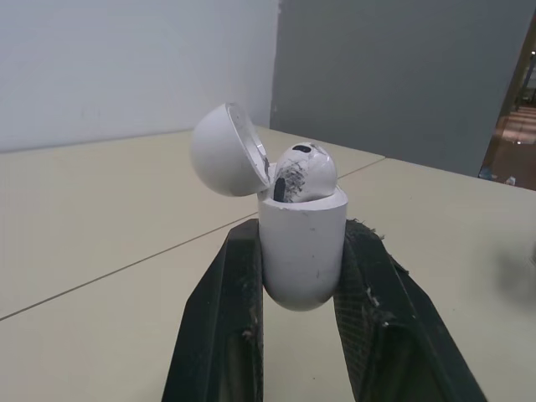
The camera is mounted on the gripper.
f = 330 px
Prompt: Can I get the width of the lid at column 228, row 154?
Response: About 1.6 cm, judging by the image.

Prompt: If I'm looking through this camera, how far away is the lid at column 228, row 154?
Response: That's 6.9 cm.

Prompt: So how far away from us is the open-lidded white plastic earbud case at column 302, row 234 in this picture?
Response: 7.0 cm from the camera.

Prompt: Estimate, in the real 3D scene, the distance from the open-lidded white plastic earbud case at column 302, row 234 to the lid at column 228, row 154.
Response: 2.3 cm or so.

